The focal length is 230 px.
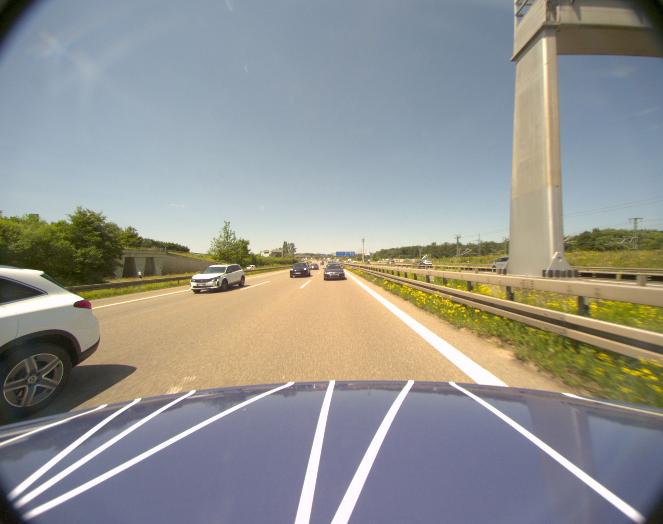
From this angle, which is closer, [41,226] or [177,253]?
[41,226]

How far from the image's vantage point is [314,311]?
7.96m

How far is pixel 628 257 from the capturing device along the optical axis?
25996 mm

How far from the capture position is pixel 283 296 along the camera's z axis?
1172cm

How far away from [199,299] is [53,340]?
32.7 feet

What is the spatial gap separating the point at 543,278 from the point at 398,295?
5208 millimetres

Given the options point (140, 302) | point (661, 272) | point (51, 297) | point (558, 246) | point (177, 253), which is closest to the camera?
point (51, 297)

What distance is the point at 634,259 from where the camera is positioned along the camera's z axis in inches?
985

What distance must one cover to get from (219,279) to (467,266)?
2101 inches

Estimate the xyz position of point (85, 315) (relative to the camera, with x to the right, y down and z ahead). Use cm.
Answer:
(-331, 69, 312)

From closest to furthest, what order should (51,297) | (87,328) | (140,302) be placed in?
(51,297), (87,328), (140,302)

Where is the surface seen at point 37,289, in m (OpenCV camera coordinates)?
(-3.57, 0.30, 2.81)

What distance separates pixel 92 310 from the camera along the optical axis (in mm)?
3246

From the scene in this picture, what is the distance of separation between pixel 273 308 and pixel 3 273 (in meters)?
22.6

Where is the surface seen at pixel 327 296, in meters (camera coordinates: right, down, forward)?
(-0.25, 1.53, 11.08)

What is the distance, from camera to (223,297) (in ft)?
39.6

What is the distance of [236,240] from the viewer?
46.0 m

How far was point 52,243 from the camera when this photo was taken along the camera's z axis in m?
17.9

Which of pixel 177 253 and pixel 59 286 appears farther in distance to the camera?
pixel 177 253

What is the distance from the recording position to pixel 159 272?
147 feet

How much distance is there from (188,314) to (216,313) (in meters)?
0.97

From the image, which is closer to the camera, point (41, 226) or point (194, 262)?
point (41, 226)

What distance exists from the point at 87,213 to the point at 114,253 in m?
4.26
